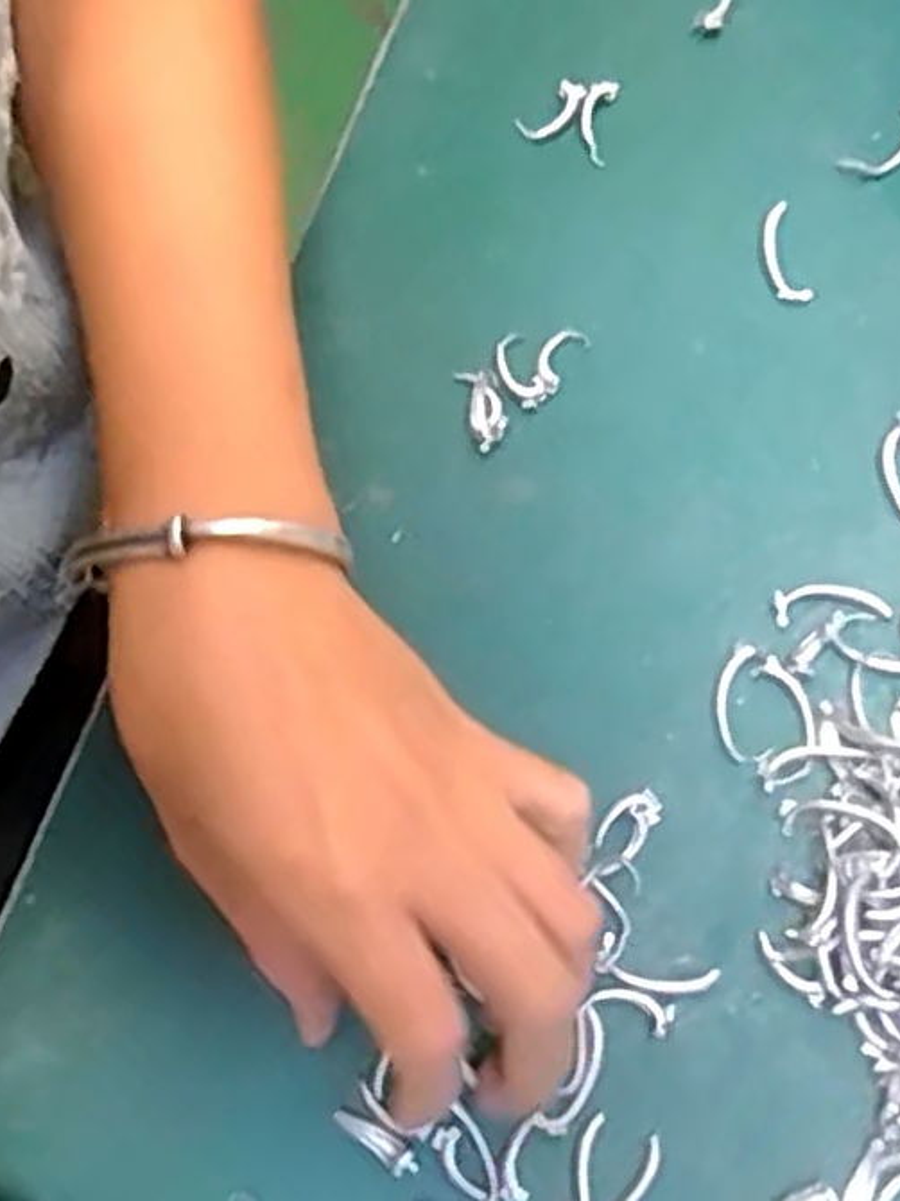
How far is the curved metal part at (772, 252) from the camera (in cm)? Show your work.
Edge pixels: (773, 203), (803, 304)
Actual size ≈ 3.0 cm
Size in the image = √((803 - 773)² + (304 - 203)²) = 105 px
Focal length ≈ 1250 px
Depth = focal length × actual size / size in the image = 1250 × 3.0 / 105 = 35.7 cm
